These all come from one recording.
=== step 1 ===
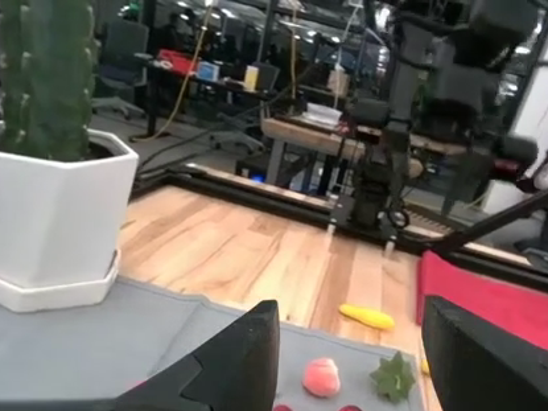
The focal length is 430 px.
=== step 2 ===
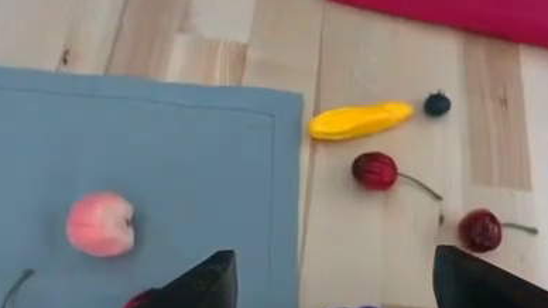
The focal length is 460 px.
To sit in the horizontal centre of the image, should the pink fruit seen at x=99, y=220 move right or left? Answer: right
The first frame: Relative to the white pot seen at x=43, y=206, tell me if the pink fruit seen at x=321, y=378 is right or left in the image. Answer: right
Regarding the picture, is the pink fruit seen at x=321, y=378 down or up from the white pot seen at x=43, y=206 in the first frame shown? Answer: down
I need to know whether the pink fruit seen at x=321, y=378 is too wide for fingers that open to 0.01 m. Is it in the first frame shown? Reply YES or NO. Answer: YES
